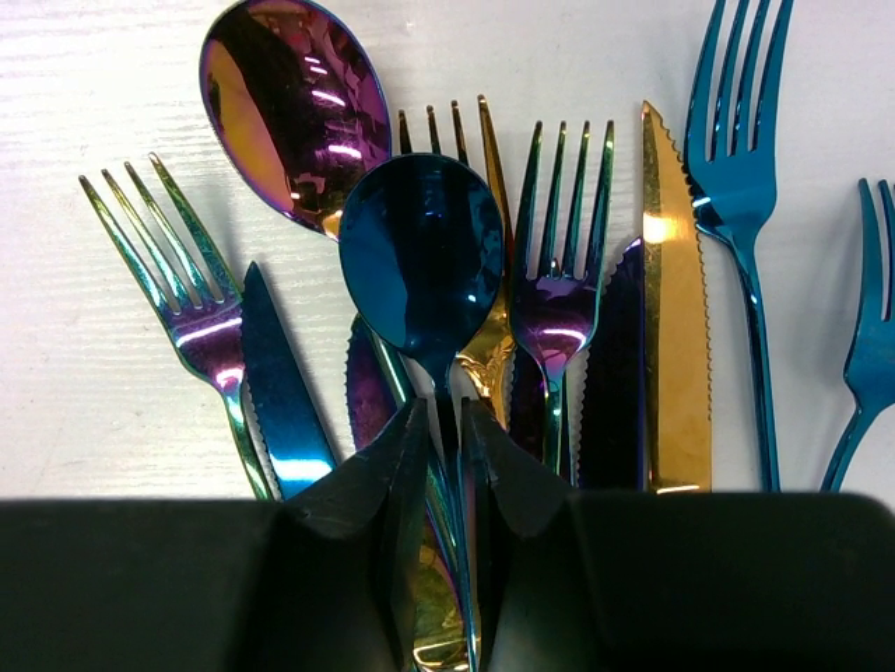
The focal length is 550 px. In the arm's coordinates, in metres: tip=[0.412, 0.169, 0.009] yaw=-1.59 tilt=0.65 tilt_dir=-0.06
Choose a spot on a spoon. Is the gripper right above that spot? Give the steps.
Spoon: pixel (421, 245)
Going straight down, the gripper lands at: (442, 410)
Offset right in the picture: about -0.005 m
Offset up in the picture: about 0.045 m
Picture right, in the arm's axes = (cos(yaw), sin(yaw)) = (cos(-1.59), sin(-1.59)) = (-0.019, -1.000)
Picture up, in the arm's axes = (-sin(yaw), cos(yaw)) = (1.000, -0.019)
Move = offset right * picture right + offset up * picture up = -0.005 * (-0.019, -1.000) + 0.045 * (1.000, -0.019) = (0.045, 0.004) m
New position = tip + move = (0.412, 0.169) + (0.045, 0.004) = (0.457, 0.173) m
Distance to move = sqrt(0.045^2 + 0.004^2) = 0.045 m
Lined up (within 0.02 m)? 0.045 >= 0.02, so no
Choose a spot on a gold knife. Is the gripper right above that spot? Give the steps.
Gold knife: pixel (676, 321)
Going straight down, the gripper lands at: (442, 410)
Offset right in the picture: about 0.062 m
Offset up in the picture: about 0.024 m
Picture right, in the arm's axes = (cos(yaw), sin(yaw)) = (cos(-1.59), sin(-1.59)) = (-0.019, -1.000)
Picture up, in the arm's axes = (-sin(yaw), cos(yaw)) = (1.000, -0.019)
Move = offset right * picture right + offset up * picture up = 0.062 * (-0.019, -1.000) + 0.024 * (1.000, -0.019) = (0.023, -0.062) m
New position = tip + move = (0.412, 0.169) + (0.023, -0.062) = (0.435, 0.107) m
Distance to move = sqrt(0.023^2 + (-0.062)^2) = 0.066 m
Lined up (within 0.02 m)? 0.066 >= 0.02, so no
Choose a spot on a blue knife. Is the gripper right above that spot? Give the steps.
Blue knife: pixel (297, 441)
Going straight down, the gripper lands at: (442, 410)
Offset right in the picture: about -0.041 m
Offset up in the picture: about -0.010 m
Picture right, in the arm's axes = (cos(yaw), sin(yaw)) = (cos(-1.59), sin(-1.59)) = (-0.019, -1.000)
Picture up, in the arm's axes = (-sin(yaw), cos(yaw)) = (1.000, -0.019)
Move = offset right * picture right + offset up * picture up = -0.041 * (-0.019, -1.000) + (-0.010) * (1.000, -0.019) = (-0.009, 0.041) m
New position = tip + move = (0.412, 0.169) + (-0.009, 0.041) = (0.403, 0.210) m
Distance to move = sqrt((-0.009)^2 + 0.041^2) = 0.042 m
Lined up (within 0.02 m)? 0.042 >= 0.02, so no
